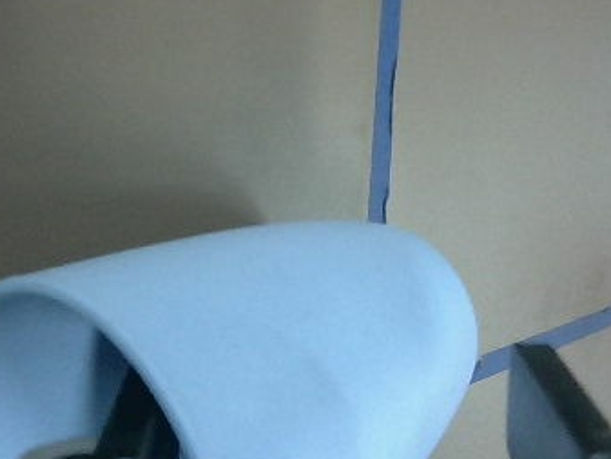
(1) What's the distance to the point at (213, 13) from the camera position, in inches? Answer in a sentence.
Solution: The estimated depth of the point at (213, 13) from the camera is 8.2 inches.
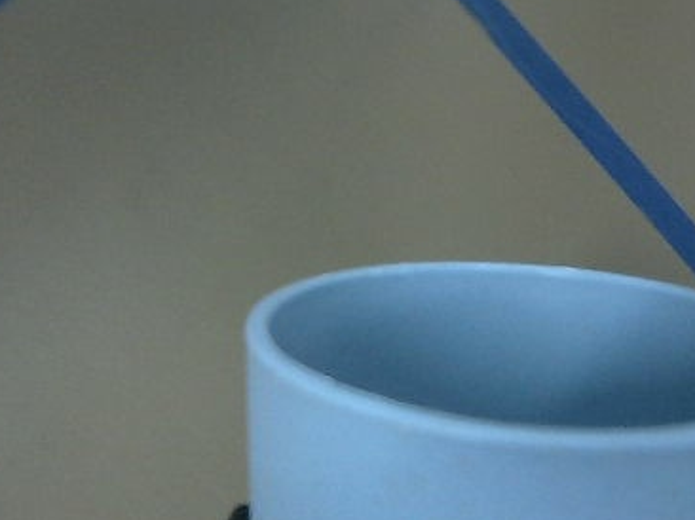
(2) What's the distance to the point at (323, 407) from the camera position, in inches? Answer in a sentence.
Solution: The estimated depth of the point at (323, 407) from the camera is 5.2 inches.
